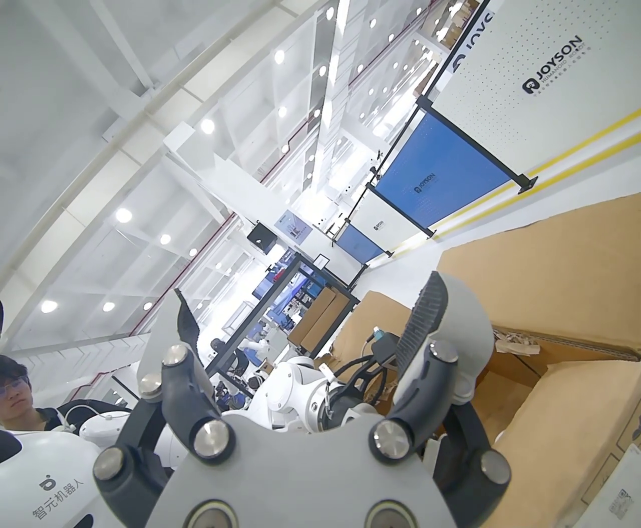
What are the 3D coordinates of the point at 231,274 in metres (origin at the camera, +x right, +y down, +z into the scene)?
(-1.987, 0.287, 5.696)

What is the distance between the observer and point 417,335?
0.088 m

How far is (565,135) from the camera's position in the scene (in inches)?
46.35

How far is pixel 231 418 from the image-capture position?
62 mm

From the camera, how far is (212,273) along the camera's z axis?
18.595 ft

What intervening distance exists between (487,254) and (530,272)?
8.0 cm

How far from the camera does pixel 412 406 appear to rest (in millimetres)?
63

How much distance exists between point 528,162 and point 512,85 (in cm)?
49.5

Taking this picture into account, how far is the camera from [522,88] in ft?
3.664

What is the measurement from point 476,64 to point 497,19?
0.208 meters

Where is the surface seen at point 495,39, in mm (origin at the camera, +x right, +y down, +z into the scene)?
(867, -1084, 1036)

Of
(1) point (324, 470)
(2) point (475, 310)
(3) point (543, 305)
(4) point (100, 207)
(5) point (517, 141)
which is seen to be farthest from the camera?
(4) point (100, 207)

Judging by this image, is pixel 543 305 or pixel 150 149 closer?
pixel 543 305

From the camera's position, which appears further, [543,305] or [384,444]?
[543,305]

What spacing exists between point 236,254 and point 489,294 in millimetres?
5763

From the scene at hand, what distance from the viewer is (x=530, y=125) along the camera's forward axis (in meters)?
1.238

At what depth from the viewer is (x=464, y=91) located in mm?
1284

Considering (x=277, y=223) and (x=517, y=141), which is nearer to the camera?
(x=517, y=141)

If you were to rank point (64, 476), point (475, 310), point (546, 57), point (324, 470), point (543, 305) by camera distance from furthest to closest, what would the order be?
point (546, 57) → point (64, 476) → point (543, 305) → point (475, 310) → point (324, 470)

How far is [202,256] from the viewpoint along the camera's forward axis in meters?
5.277

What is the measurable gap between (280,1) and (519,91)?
3.681m

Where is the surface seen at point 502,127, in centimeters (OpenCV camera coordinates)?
(109.4, -79.5, 132.9)

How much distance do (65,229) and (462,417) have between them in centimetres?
435.8
